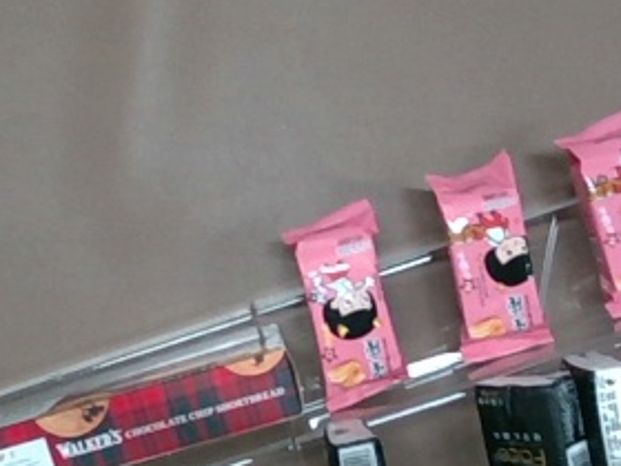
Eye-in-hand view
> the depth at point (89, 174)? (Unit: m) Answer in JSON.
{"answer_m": 0.590}
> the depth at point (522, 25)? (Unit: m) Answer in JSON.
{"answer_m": 0.615}
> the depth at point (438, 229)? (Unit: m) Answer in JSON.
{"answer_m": 0.603}
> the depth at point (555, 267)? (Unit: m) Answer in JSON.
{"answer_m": 0.607}
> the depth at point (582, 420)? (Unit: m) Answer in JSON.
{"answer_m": 0.466}
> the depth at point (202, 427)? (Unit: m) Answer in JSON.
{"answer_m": 0.476}
